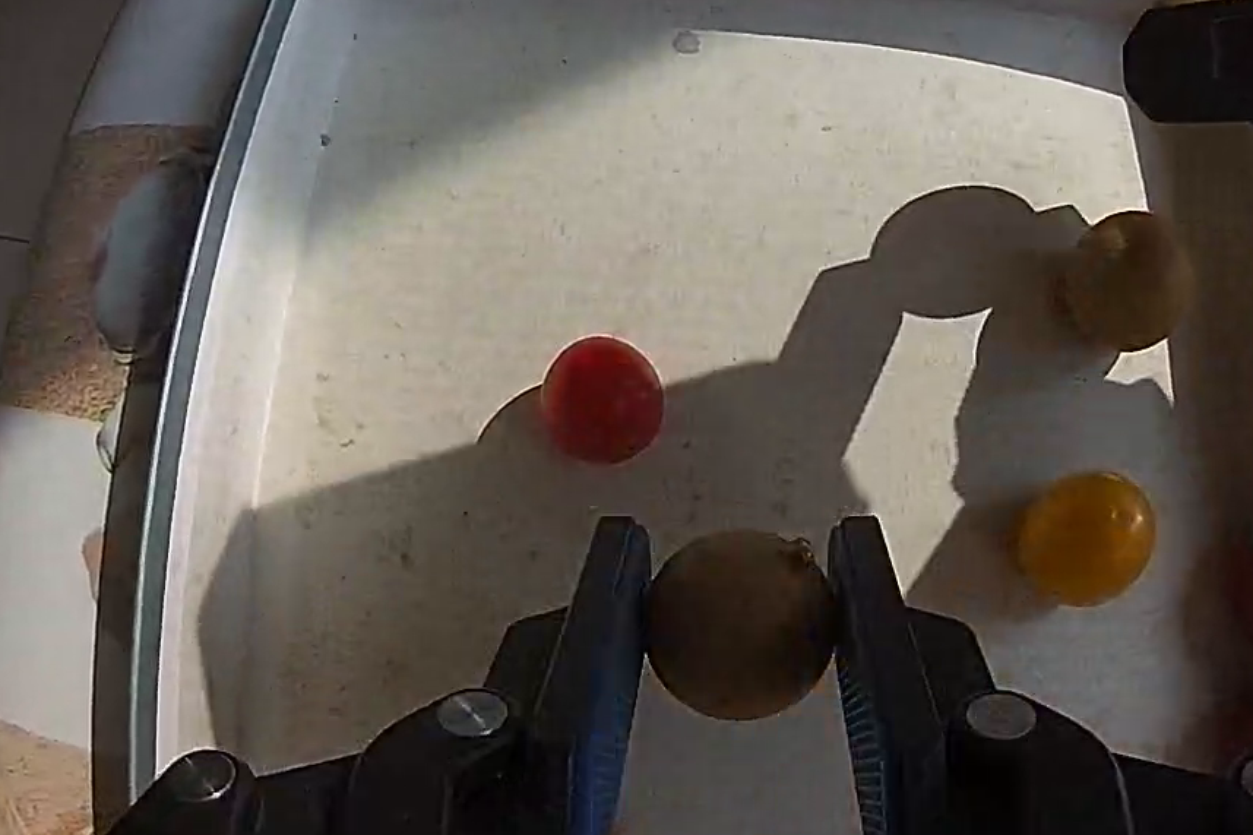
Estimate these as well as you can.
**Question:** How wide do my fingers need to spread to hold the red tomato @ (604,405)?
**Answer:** 20 mm

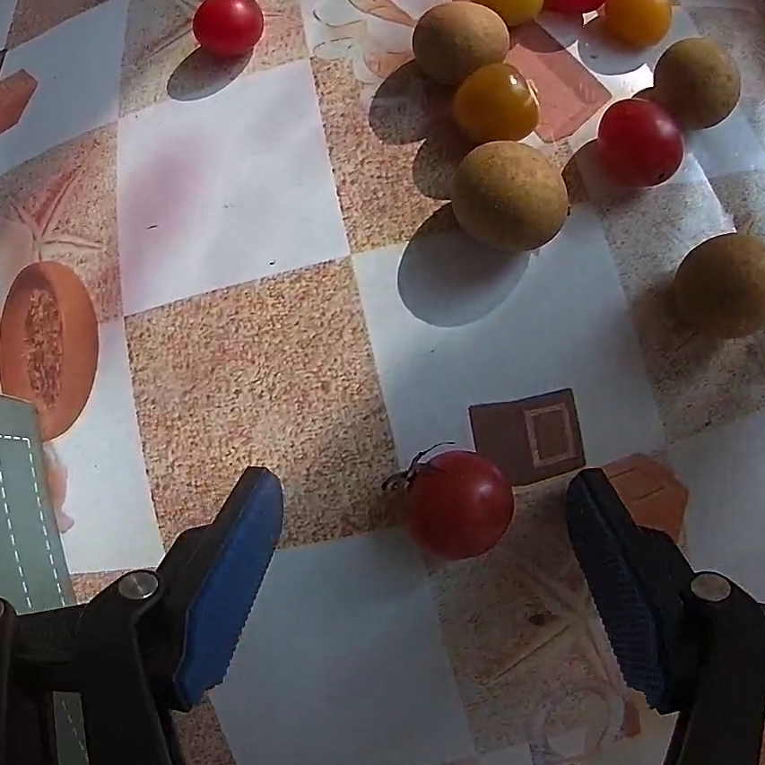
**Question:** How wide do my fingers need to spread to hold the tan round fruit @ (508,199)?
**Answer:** 26 mm

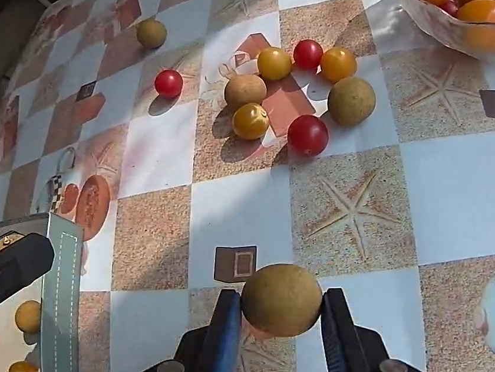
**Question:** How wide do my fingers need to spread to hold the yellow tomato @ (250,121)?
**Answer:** 21 mm

